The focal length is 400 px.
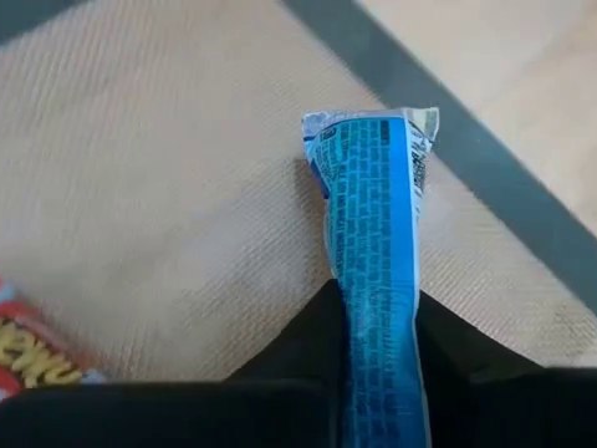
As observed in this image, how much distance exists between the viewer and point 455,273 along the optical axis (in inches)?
5.35

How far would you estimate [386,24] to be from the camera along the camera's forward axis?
0.163m

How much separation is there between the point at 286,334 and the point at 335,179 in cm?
4.5

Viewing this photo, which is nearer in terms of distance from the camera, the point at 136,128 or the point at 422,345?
the point at 422,345

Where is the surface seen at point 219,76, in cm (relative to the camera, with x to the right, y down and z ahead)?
(-2.8, -5.3, 14.6)

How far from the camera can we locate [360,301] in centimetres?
8.7

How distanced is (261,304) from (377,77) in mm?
96

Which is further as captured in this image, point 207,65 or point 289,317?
point 207,65

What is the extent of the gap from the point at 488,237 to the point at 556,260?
0.093ft

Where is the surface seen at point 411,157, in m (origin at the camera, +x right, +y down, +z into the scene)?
(0.029, -0.017, 0.101)

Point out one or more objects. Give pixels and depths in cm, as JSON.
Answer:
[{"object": "light blue foil-wrapped granola bar", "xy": [374, 224], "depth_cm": 9.4}]

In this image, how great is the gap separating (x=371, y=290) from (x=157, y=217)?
7.5 centimetres

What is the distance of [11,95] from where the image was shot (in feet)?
0.442

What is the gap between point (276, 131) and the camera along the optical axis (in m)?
0.143

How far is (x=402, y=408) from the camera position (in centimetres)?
7.6

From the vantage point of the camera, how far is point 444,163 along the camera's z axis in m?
0.148

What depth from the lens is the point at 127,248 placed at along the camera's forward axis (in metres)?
0.126

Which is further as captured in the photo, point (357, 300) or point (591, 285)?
point (591, 285)
